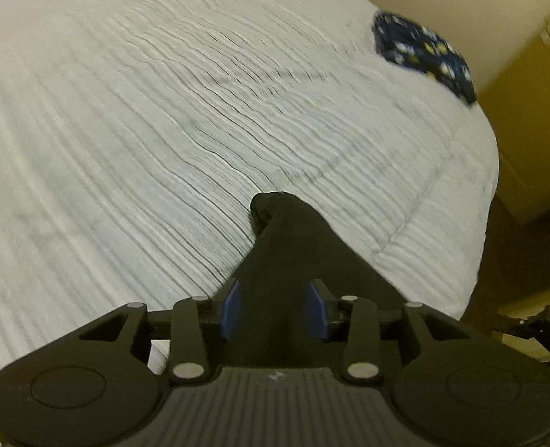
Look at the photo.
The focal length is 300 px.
Could you tell me how far apart pixel (189, 320) and pixel (283, 174) really are? Give it in inches. Reply in plain English. Answer: Just about 12.2 inches.
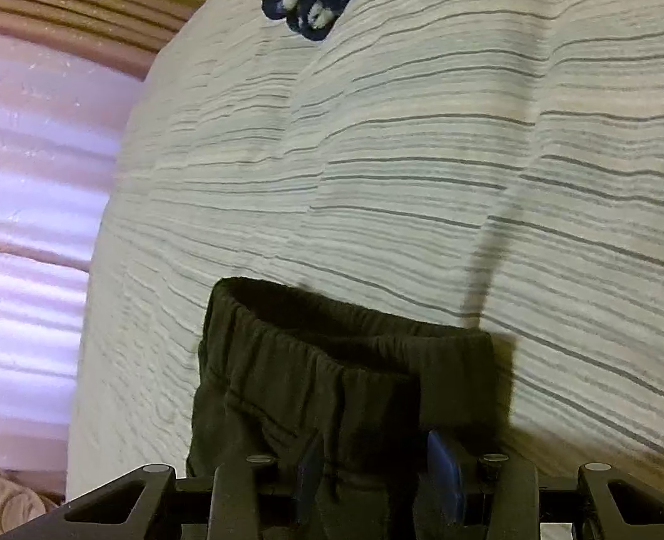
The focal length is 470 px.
Could you tell me how far apart pixel (323, 225) and pixel (192, 142) really are? Give it in inches. Reply in plain English. Answer: Just about 16.4 inches.
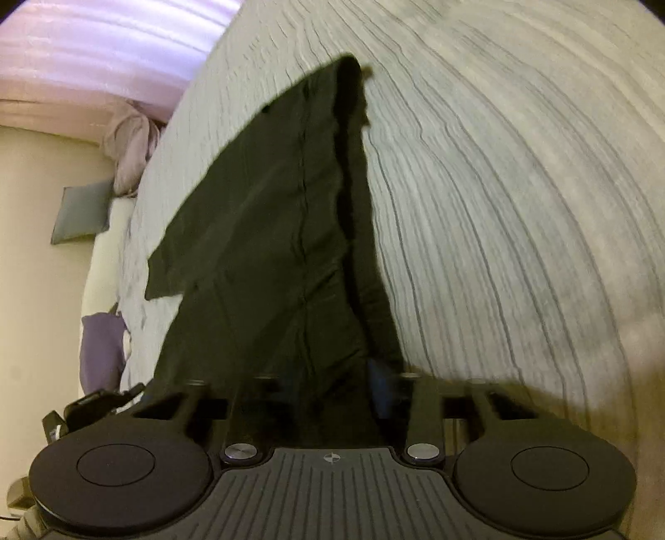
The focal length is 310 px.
Could you tell me how far apart pixel (579, 341) and pixel (380, 459) really are? Give it in inches. Reply in plain English. Answer: Just about 3.3 inches.
